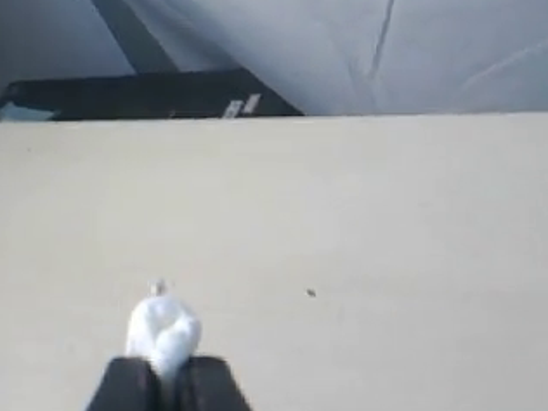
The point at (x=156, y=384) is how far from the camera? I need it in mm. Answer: Roughly 107 mm.
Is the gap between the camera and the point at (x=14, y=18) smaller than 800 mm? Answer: no
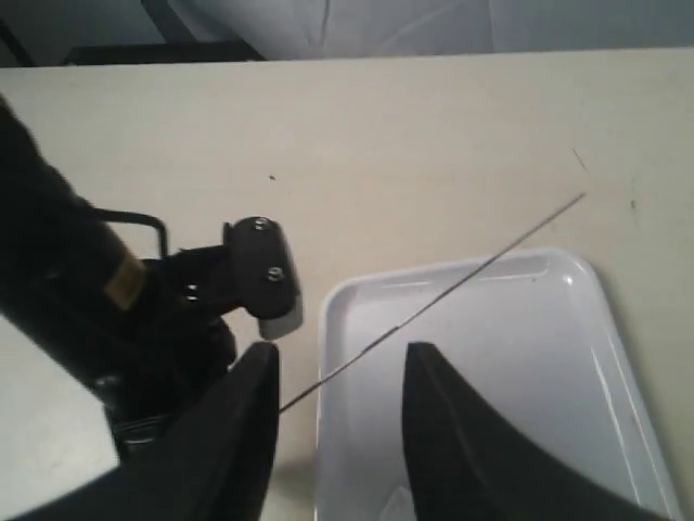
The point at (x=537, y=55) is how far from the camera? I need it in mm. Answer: Roughly 527 mm.
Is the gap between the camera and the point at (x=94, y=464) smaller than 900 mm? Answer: yes
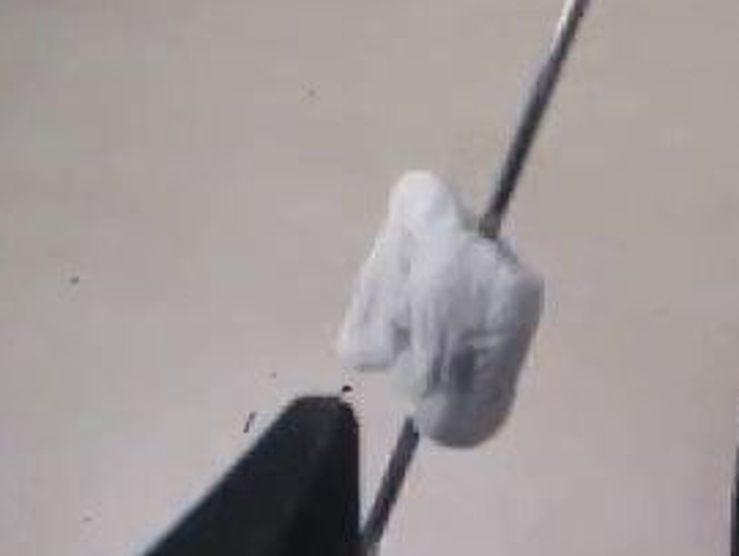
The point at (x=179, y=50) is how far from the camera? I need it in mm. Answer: Roughly 684 mm.
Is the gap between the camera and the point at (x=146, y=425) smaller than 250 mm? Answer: no
